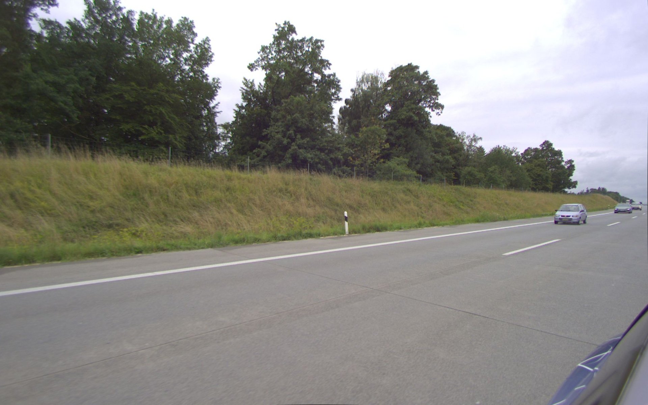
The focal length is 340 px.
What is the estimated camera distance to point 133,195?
49.6ft

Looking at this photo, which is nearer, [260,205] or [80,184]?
[80,184]

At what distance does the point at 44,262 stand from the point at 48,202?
548 centimetres

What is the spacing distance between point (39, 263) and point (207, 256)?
378 centimetres

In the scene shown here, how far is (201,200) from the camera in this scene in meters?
16.8

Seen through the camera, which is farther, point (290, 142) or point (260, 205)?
point (290, 142)

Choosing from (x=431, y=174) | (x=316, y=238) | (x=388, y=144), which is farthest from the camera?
(x=431, y=174)

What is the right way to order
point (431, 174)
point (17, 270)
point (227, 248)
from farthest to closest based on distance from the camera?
point (431, 174) → point (227, 248) → point (17, 270)

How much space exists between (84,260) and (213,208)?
8008 mm

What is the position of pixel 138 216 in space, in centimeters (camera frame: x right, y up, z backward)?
(-767, -75, -1422)

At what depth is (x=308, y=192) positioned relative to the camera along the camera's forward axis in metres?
22.0

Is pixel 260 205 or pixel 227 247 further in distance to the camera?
pixel 260 205

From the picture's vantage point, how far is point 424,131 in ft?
156

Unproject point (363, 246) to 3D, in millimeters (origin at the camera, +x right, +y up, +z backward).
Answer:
(1452, -1521, -10984)

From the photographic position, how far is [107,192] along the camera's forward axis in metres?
14.4

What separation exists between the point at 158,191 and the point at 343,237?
908 centimetres

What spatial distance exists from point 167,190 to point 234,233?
5586 millimetres

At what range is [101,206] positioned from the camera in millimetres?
13450

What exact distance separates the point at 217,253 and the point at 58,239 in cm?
595

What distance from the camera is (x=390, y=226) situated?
19.2 m

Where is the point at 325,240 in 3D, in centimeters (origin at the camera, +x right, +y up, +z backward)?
(22, -153, -1285)

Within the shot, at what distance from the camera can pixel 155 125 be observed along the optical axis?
38818 mm

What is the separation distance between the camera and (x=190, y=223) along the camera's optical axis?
14736 millimetres
